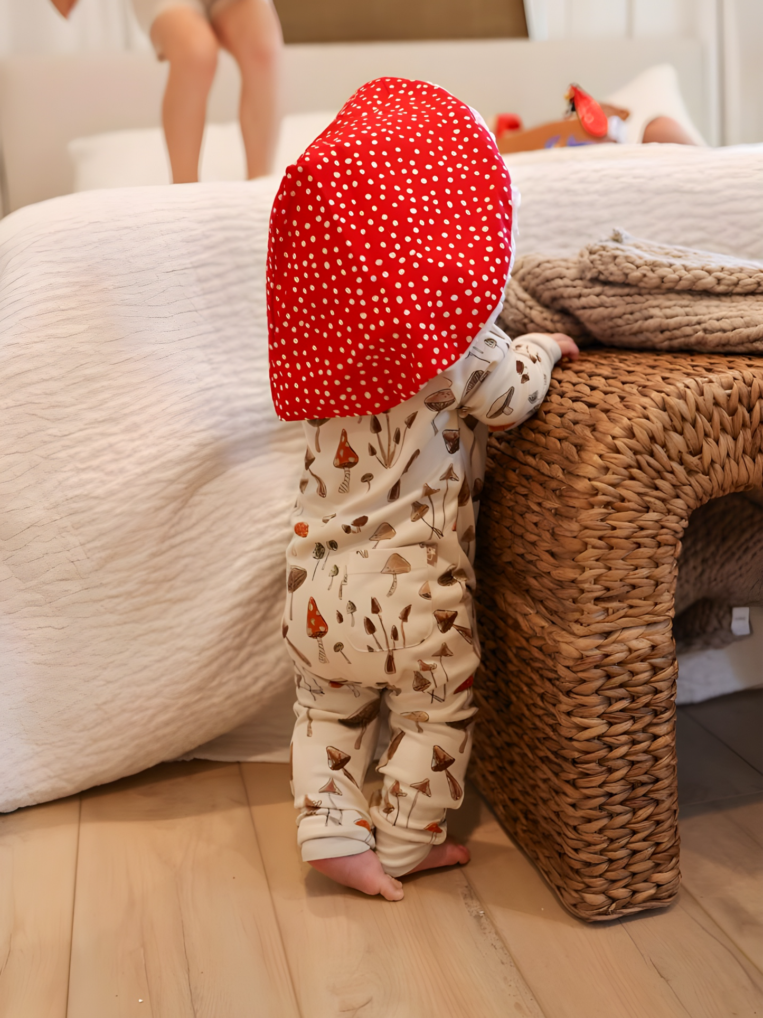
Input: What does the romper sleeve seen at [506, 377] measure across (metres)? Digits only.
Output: 0.077
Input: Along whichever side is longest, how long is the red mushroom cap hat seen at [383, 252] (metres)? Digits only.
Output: 0.281
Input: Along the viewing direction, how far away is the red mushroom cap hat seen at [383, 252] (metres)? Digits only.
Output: 1.040
